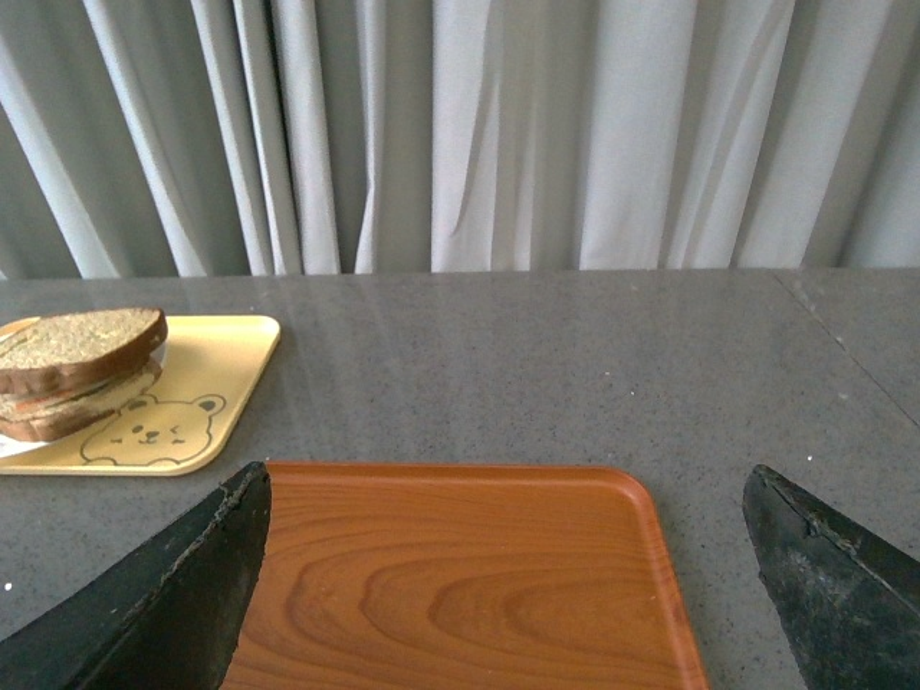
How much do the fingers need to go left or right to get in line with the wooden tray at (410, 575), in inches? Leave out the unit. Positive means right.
-1.6
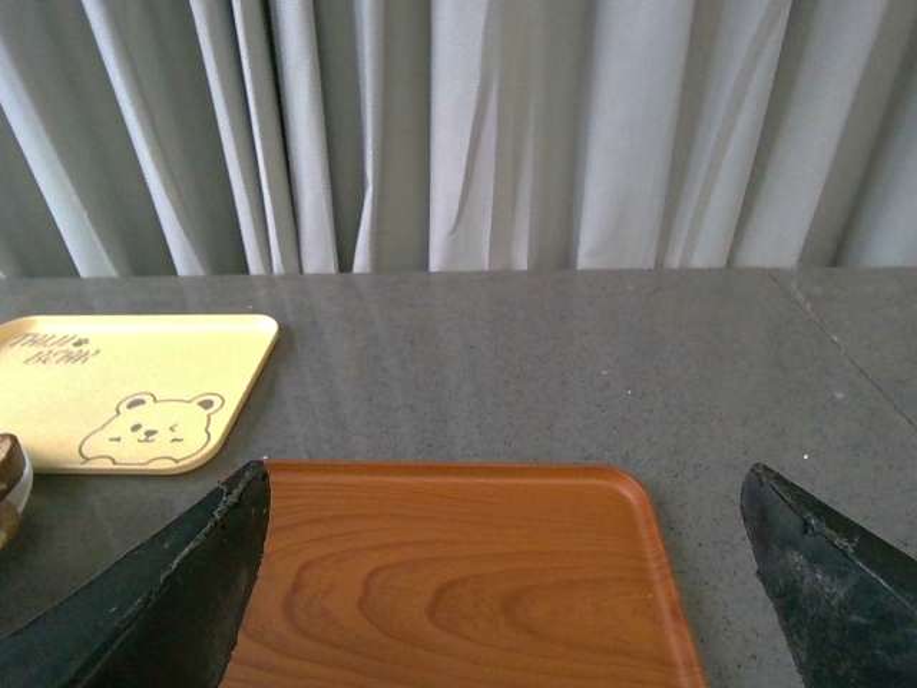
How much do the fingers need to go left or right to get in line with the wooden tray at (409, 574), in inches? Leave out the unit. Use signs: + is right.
-1.6
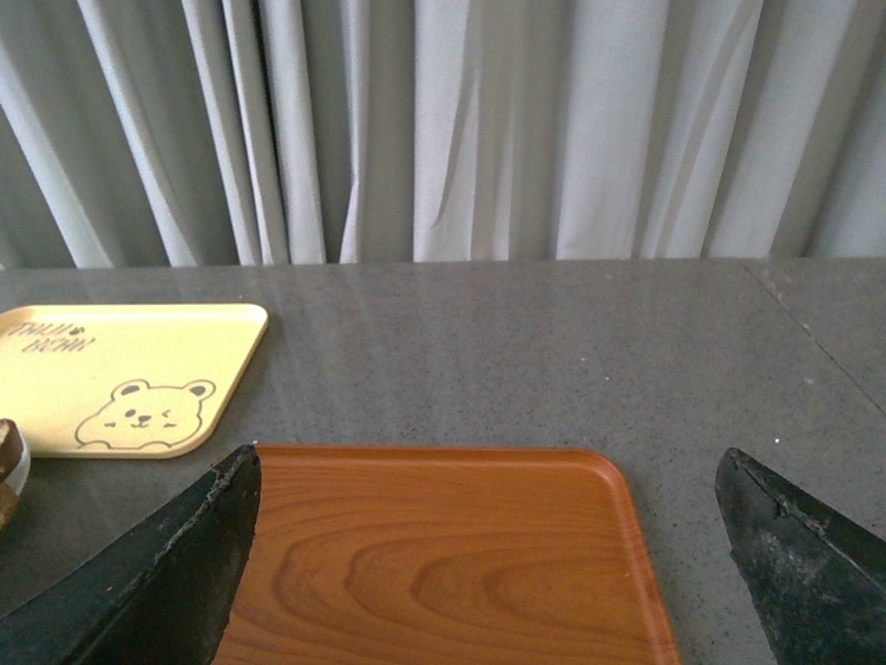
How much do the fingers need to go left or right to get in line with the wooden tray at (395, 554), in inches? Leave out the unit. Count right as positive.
-1.6
